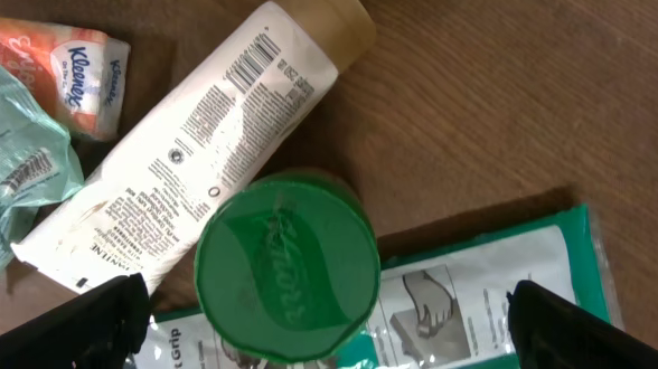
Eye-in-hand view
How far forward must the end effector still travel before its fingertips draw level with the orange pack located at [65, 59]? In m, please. 0.115 metres
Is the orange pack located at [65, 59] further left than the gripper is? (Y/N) Y
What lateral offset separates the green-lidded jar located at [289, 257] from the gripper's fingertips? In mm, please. left: 10 millimetres
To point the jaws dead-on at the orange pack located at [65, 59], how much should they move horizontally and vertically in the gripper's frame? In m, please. left: 0.129 metres; up: 0.045 metres
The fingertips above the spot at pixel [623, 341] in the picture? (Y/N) Y
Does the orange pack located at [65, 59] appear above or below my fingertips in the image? above
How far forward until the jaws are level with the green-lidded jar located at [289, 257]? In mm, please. 30 millimetres
